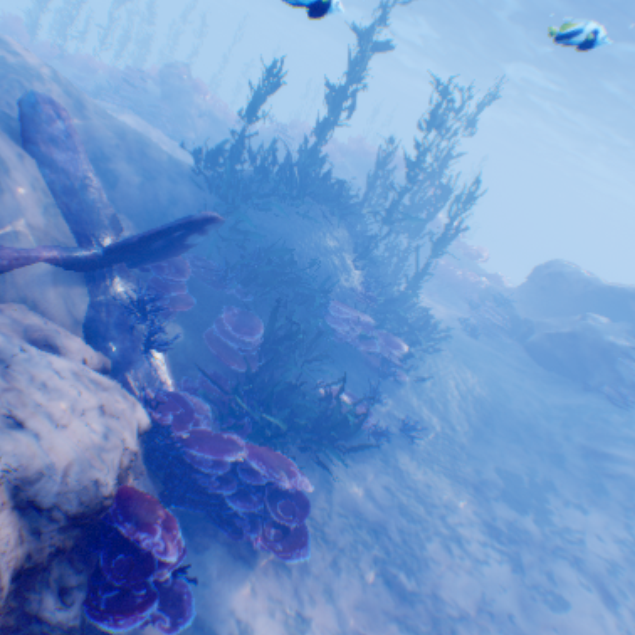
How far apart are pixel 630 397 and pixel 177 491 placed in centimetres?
1191

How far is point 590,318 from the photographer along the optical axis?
51.0 ft

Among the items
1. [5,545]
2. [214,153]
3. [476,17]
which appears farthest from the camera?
[476,17]

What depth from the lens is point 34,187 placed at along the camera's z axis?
21.9 feet

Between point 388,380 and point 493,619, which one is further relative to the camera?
point 388,380

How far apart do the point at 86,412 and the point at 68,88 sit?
804 centimetres

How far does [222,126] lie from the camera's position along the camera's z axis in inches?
906

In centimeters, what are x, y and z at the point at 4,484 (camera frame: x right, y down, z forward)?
(-227, 119, 391)

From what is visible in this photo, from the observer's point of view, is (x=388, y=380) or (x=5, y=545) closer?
(x=5, y=545)

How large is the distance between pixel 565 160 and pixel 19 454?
61.4 metres

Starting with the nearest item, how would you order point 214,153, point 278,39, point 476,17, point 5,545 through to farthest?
point 5,545
point 214,153
point 476,17
point 278,39

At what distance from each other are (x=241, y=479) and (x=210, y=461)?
0.54 metres

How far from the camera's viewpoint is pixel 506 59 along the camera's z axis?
3199cm

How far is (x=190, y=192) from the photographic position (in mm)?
11264

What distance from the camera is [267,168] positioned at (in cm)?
1256

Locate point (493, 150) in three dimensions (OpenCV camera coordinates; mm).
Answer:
(25152, -24286, 76605)

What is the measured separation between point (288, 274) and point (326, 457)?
3.84 m

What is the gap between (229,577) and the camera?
6987 mm

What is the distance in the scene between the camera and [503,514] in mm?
10677

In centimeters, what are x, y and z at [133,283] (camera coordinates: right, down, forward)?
(-271, -52, 776)

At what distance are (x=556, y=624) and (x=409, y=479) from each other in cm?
306

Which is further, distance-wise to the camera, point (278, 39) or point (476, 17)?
point (278, 39)

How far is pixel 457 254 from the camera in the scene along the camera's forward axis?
24.4 meters
